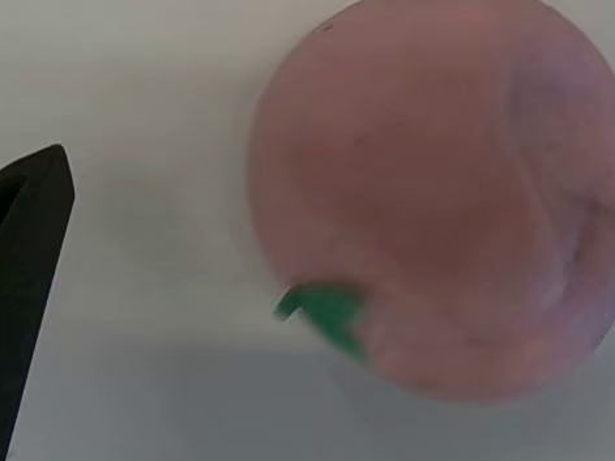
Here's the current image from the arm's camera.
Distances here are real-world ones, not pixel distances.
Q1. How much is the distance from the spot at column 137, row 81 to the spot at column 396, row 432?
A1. I'd say 107 millimeters.

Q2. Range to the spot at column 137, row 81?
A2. The camera is 197 millimeters from the spot at column 137, row 81.

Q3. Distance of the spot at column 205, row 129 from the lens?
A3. Somewhere near 198 millimeters.

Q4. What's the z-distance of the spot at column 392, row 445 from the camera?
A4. I'd estimate 213 millimeters.

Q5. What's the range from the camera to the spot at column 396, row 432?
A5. Its depth is about 213 millimeters.

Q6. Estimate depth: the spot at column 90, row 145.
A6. The depth is 198 millimeters.

